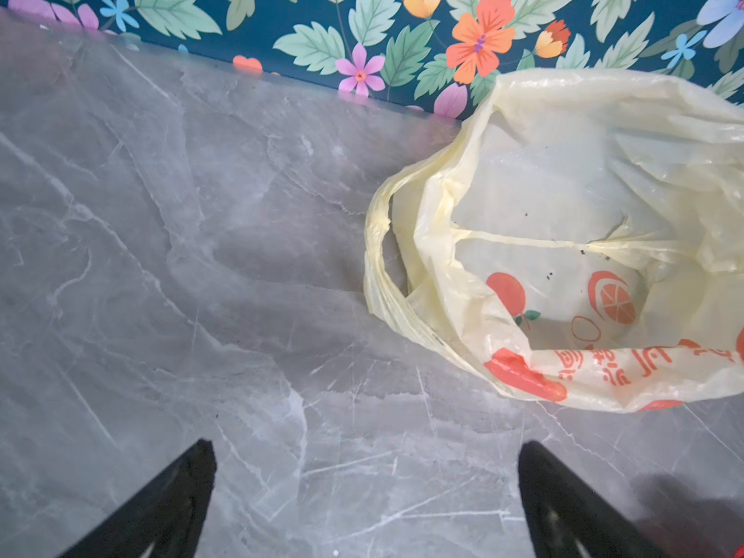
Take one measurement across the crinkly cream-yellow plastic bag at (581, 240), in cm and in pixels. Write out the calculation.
Real size ~ 22.5 cm
Edges: (573, 407), (590, 69)
Size in the image = sqrt((590 - 573)**2 + (407 - 69)**2) = 338 px
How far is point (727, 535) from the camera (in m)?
0.271
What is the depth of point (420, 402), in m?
0.249
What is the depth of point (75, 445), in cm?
18.7
